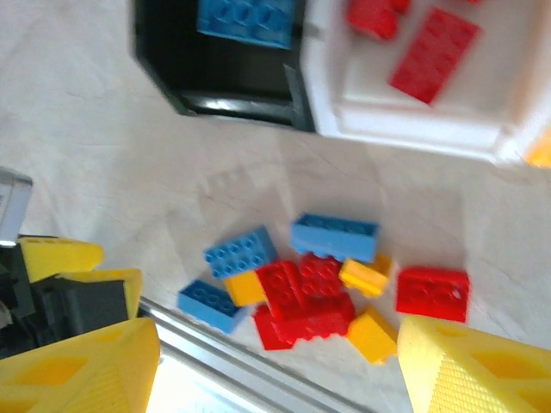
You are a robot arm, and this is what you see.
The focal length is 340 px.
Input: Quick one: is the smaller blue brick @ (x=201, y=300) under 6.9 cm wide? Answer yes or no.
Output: yes
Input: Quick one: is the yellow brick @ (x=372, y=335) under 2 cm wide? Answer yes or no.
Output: no
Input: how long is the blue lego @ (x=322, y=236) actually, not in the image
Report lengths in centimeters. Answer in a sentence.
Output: The maximum extent of the blue lego @ (x=322, y=236) is roughly 6.3 cm.
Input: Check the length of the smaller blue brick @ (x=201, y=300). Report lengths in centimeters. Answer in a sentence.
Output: The span of the smaller blue brick @ (x=201, y=300) along its longest direction is 6.7 cm.
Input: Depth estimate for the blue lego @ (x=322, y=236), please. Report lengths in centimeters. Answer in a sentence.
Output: In this image, the depth of the blue lego @ (x=322, y=236) is roughly 25.1 cm.
